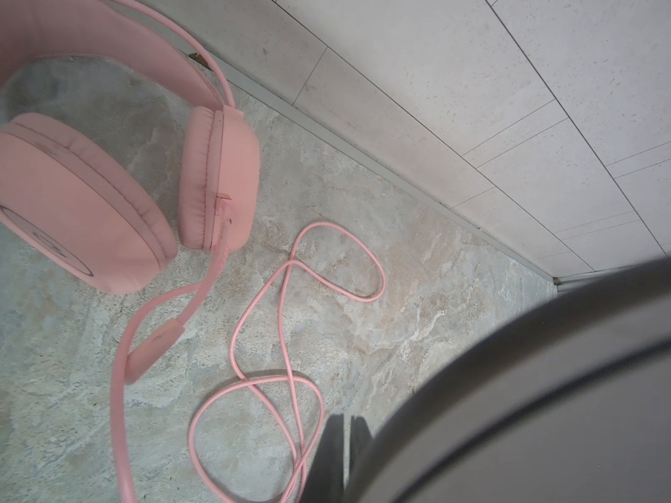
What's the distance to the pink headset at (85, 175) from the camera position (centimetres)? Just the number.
14.7
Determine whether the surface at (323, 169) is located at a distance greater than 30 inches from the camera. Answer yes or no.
no
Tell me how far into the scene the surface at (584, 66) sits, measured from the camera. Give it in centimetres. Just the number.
29.1
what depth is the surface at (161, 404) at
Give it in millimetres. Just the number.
219
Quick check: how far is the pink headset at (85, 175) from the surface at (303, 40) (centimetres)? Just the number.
25.8
